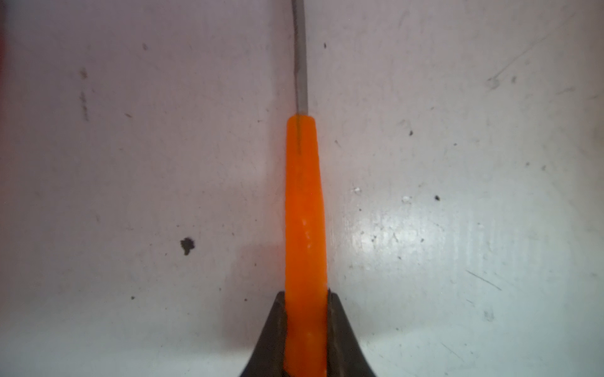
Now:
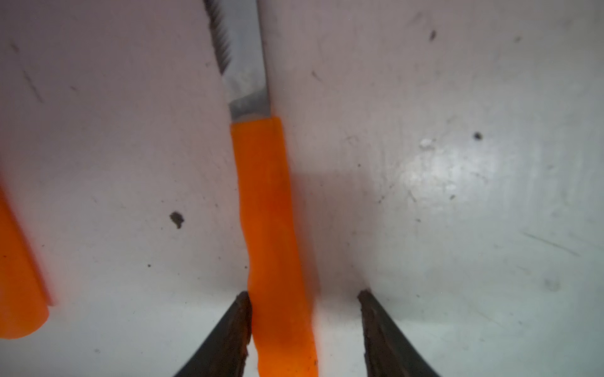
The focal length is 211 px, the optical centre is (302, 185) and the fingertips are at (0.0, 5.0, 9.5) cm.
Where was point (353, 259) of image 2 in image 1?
[347, 291]
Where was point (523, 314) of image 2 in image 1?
[473, 344]
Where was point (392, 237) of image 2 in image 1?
[380, 272]
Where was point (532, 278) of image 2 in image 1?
[476, 309]
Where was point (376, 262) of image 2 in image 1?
[366, 294]
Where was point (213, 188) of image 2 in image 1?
[235, 217]
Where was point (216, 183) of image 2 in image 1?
[239, 213]
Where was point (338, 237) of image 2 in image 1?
[338, 271]
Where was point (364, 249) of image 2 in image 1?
[358, 282]
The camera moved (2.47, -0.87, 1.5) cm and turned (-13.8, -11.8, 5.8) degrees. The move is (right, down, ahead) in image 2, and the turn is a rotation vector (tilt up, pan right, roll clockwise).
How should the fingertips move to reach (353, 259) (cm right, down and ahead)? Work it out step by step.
In image 1: (347, 291)
Lens distortion: small
Without the rotation = (347, 291) rotated by (13.8, 11.8, -5.8) degrees = (397, 231)
Shift in x = 397 - 353 = 44 px
Pixels from centre = 397 - 302 = 95 px
Depth = (focal length · move right - pixels from centre · move ahead) / shift = (211 · 2.47 - 95 · 1.5) / 44 = (521.17 - 142.5) / 44 = 378.67 / 44 = 8.6 cm
Right of the camera ≈ 2.1 cm
Down from the camera ≈ 2.8 cm
From the fingertips = (right, down, depth) - fingertips = (2.1, 2.8, 8.6) - (0.0, 5.0, 9.5) = (2.1, -2.2, -0.9) cm
Between the fingers? no
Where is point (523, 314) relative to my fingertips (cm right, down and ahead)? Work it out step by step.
In image 1: (473, 344)
Lens distortion: small
Without the rotation = (473, 344) rotated by (13.8, 11.8, -5.8) degrees = (541, 279)
Shift in y = 279 - 314 = -35 px
Pixels from centre = 279 - 185 = 94 px
Depth = (focal length · move down - pixels from centre · move ahead) / shift = (211 · (-0.87) - 94 · 1.5) / (-35) = (-183.57 - 141) / (-35) = -324.57 / (-35) = 9.3 cm
Right of the camera ≈ 9.8 cm
Down from the camera ≈ 5.4 cm
From the fingertips = (right, down, depth) - fingertips = (9.8, 5.4, 9.3) - (0.0, 5.0, 9.5) = (9.8, 0.4, -0.2) cm
Between the fingers? no
